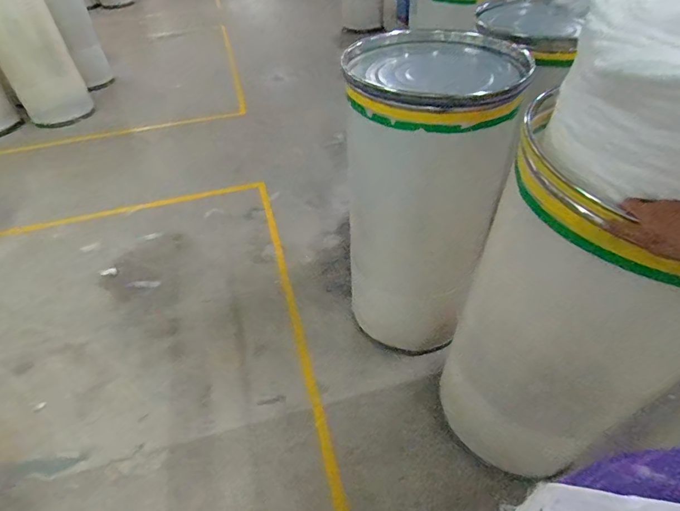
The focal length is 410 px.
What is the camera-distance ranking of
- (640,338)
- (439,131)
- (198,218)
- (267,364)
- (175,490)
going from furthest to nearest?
1. (198,218)
2. (267,364)
3. (175,490)
4. (439,131)
5. (640,338)

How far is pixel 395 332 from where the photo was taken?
165.8cm

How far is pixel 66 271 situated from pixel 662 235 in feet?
7.76

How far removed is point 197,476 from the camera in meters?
1.34

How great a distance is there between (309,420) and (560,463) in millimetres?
816

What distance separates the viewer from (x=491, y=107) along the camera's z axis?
38.96 inches

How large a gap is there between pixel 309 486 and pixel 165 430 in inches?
21.47

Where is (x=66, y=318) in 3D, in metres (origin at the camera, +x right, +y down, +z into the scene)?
(-1.260, 0.289, 1.875)

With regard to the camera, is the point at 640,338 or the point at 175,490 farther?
the point at 175,490

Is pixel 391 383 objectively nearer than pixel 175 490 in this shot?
No

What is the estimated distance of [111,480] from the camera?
135.2cm

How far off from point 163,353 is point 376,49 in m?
1.36

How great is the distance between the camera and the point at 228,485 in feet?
4.33

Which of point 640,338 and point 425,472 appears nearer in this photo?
point 640,338

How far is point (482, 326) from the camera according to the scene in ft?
3.31

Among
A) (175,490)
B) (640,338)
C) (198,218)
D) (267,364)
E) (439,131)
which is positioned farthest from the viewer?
(198,218)

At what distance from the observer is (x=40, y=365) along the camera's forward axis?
1660mm

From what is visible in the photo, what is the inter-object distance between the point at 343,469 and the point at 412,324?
58.3 cm

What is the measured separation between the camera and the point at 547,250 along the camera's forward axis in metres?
0.71

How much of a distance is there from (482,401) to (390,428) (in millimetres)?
372

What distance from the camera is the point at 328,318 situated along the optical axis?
175.8cm

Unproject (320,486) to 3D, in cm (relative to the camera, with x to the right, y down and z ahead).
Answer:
(-6.4, 74.3, 130.9)

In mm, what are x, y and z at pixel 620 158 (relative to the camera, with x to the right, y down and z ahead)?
(388, -134, 563)
